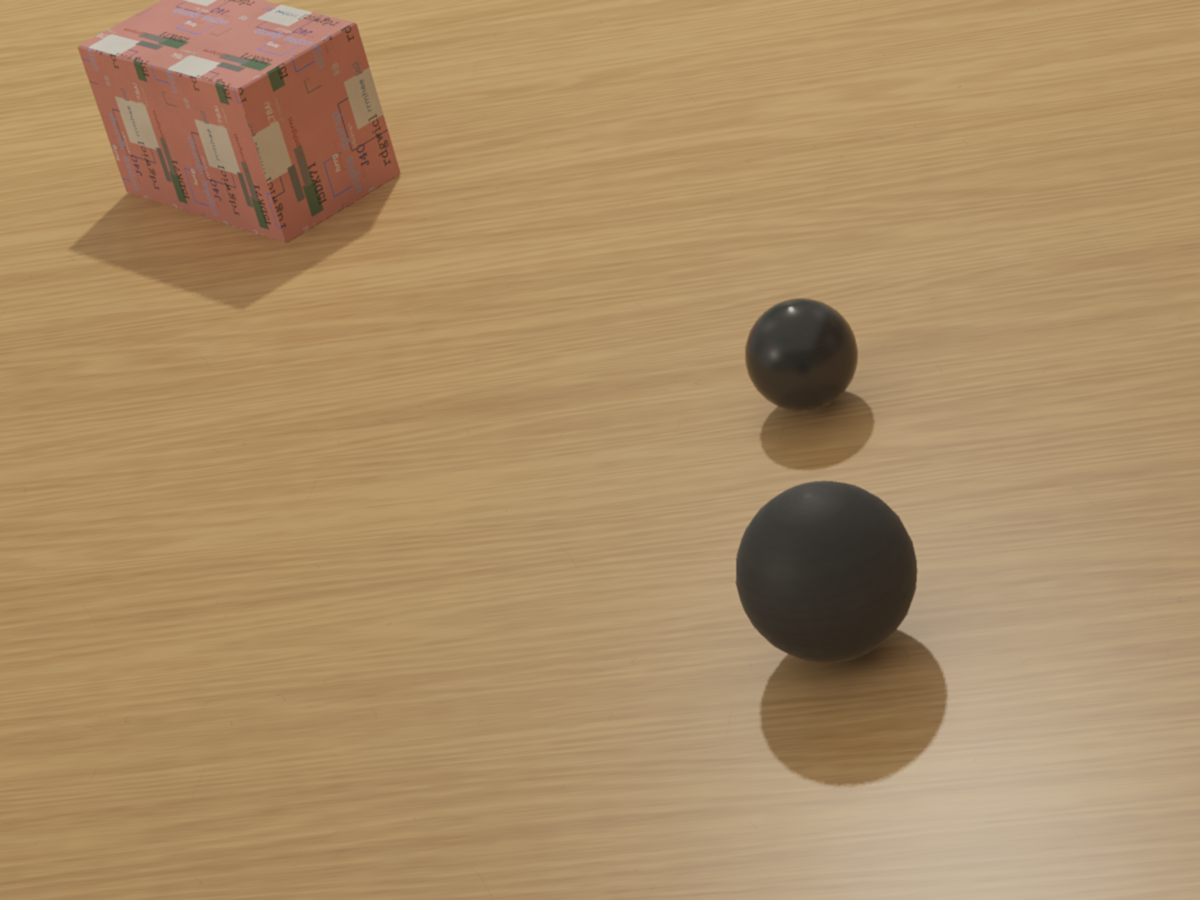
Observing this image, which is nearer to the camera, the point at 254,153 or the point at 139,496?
the point at 139,496

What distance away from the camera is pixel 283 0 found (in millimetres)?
1703

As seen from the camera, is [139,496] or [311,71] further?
[311,71]

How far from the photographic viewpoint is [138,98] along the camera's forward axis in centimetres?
150.0

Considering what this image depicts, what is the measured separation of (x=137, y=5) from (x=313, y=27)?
11.65 inches

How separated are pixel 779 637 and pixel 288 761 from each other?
0.549ft

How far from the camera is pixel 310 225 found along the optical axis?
4.839 ft

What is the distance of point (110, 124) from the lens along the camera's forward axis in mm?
1530

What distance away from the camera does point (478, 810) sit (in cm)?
109.0

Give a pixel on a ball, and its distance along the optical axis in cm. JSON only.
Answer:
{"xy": [826, 571], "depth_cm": 107.8}

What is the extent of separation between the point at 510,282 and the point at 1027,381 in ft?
0.81

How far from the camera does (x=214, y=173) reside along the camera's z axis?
4.868 ft

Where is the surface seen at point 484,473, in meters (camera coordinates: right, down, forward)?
(-0.041, 0.008, 1.268)

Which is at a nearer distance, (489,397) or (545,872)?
(545,872)

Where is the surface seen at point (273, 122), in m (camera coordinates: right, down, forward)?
(-0.133, -0.134, 1.450)

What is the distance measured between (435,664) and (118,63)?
16.96 inches

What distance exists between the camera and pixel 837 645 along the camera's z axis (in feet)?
3.57

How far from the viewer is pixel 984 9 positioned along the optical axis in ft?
4.94
